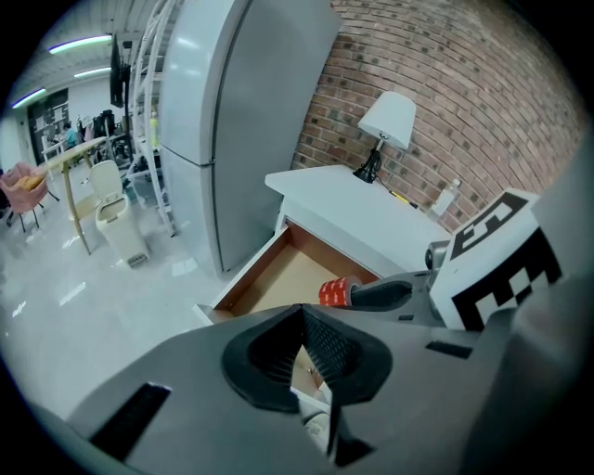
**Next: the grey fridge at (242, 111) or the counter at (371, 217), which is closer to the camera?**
counter

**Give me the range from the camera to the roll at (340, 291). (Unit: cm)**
14.9

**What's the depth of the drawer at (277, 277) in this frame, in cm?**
39.6

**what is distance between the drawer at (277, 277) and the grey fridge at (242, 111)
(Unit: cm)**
52.7

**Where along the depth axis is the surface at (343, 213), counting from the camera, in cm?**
24.0

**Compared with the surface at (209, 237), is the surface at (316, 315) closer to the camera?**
Yes

